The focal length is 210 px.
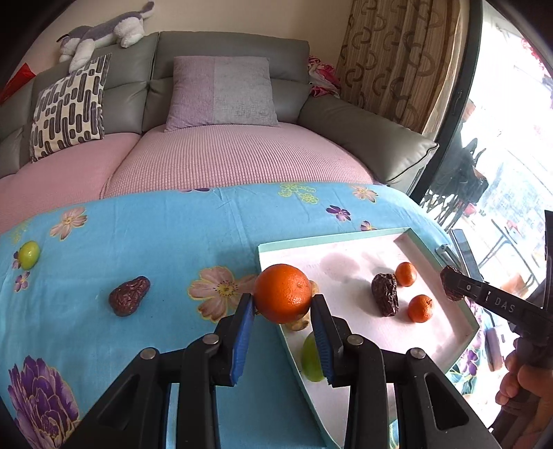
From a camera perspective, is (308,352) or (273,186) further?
(273,186)

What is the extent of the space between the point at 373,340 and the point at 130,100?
1.059 m

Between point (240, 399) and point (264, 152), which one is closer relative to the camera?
point (240, 399)

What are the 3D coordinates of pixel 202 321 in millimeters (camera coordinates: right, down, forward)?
(-79, 78, 195)

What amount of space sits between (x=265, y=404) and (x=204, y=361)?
132 mm

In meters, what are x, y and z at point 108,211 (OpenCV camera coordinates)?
(-0.280, -0.052, 0.260)

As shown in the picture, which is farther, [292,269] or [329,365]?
[292,269]

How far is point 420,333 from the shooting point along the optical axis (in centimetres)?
22.0

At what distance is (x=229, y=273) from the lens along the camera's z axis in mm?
244

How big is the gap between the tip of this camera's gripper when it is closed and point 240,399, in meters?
0.108

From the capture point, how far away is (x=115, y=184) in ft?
1.139

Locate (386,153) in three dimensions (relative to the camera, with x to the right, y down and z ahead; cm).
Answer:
(33.5, -28.6, 56.6)

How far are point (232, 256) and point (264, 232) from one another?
0.205 feet

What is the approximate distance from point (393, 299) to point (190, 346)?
23.7 centimetres

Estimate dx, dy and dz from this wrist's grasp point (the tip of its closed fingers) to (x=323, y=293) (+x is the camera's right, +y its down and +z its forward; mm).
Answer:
(51, 24, 113)

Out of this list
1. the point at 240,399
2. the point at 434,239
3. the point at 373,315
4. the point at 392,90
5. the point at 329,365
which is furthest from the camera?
the point at 392,90

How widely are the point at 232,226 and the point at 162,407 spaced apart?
0.265m

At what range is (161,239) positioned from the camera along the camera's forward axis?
0.254 m

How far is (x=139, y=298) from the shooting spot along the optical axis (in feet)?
0.598

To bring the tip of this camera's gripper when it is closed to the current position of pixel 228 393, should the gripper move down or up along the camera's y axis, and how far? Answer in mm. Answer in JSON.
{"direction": "down", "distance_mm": 96}

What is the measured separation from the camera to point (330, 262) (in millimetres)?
281

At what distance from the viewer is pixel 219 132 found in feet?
1.823

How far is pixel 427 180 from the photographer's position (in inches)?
35.53

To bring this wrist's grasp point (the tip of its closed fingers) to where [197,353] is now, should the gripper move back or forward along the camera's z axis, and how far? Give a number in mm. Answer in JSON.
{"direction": "back", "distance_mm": 64}

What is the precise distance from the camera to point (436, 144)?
0.555 metres

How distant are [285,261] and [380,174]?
19.37 inches

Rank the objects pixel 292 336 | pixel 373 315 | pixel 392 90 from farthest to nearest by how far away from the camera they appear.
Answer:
pixel 392 90 → pixel 373 315 → pixel 292 336
